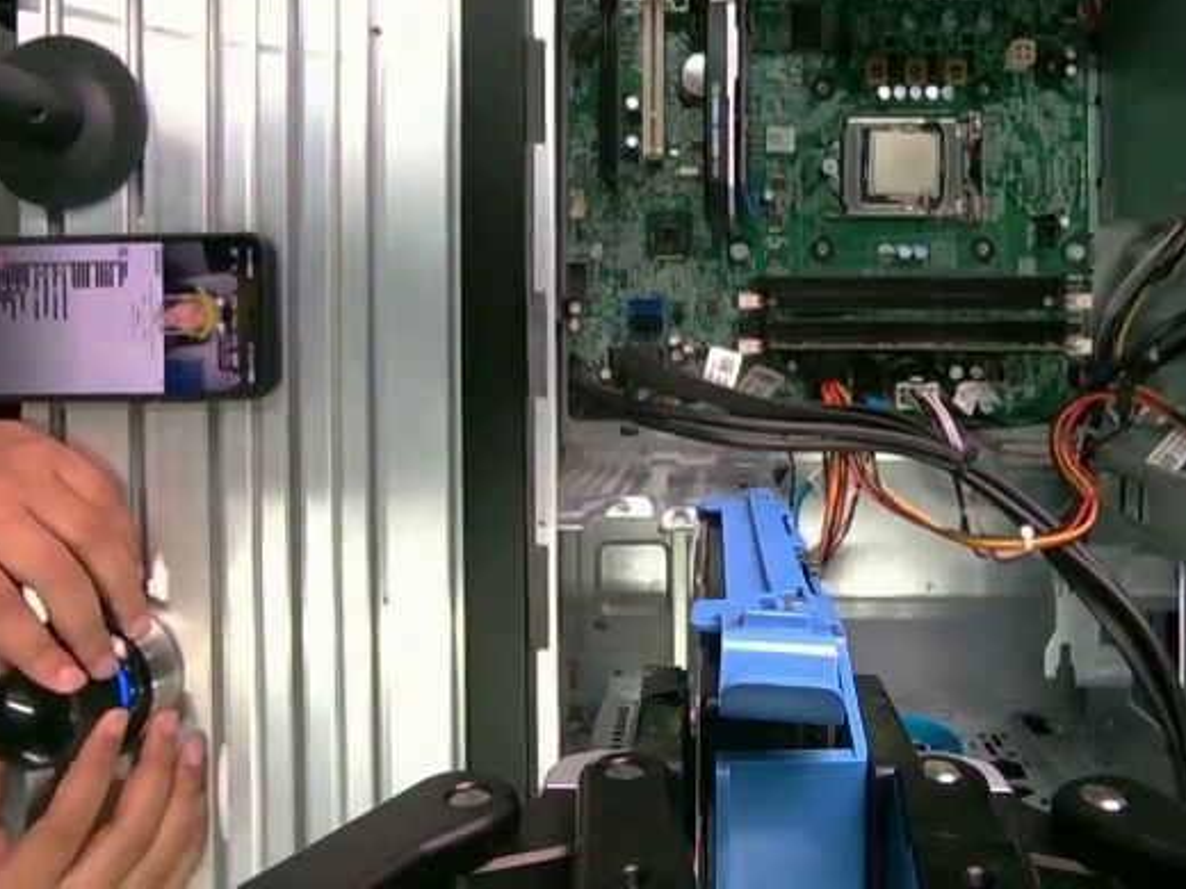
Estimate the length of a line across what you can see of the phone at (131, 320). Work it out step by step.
Actual span ≈ 7.6 cm
Edge pixels: (131, 238), (131, 397)
Span in pixels = 397 − 238 = 159 px
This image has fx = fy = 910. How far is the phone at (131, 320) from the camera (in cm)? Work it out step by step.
Depth = focal length × actual span ÷ span in pixels = 910 × 7.6 ÷ 159 = 43.5 cm
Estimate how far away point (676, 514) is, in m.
0.284
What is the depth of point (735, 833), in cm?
12.1
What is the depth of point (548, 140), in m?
0.271
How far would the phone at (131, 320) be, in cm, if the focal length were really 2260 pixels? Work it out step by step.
Depth = focal length × actual span ÷ span in pixels = 2260 × 7.6 ÷ 159 = 108.0 cm
